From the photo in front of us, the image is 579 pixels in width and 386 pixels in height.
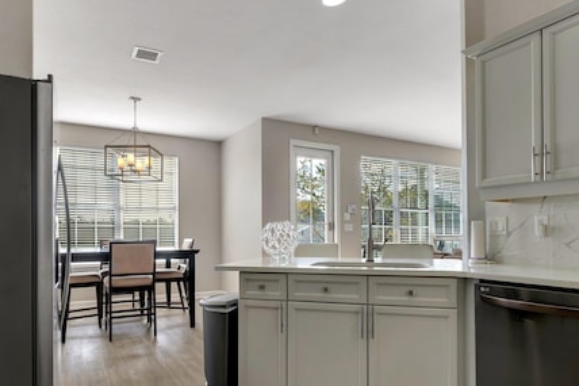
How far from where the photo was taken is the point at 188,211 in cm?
670

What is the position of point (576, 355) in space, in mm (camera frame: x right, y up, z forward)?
(1117, -635, 1606)

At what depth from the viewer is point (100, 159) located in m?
6.08

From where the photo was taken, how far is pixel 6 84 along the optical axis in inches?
66.2

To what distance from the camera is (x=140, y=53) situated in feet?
11.9

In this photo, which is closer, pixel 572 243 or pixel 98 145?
pixel 572 243

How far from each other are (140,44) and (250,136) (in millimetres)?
2735

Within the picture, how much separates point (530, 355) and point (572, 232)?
76 centimetres

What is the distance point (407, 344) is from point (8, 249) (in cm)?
191

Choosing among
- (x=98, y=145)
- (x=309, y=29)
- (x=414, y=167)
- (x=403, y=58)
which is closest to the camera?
(x=309, y=29)

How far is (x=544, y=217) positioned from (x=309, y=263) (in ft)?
4.43

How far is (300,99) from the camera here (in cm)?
507

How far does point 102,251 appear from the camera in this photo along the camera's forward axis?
4.38 m

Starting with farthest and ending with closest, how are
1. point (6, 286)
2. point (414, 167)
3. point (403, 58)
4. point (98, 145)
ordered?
point (414, 167) → point (98, 145) → point (403, 58) → point (6, 286)

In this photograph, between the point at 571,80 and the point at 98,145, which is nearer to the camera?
the point at 571,80

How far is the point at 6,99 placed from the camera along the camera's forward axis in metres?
1.67

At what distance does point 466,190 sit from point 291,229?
1.20 m

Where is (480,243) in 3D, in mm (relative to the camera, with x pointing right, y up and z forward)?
(1138, -305, 2490)

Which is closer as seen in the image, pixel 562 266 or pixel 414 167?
pixel 562 266

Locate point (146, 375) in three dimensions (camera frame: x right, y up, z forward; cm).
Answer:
(-107, -136, 296)

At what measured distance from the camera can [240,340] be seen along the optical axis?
2.43 metres

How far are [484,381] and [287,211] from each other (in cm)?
421

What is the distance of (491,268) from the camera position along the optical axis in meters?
2.15
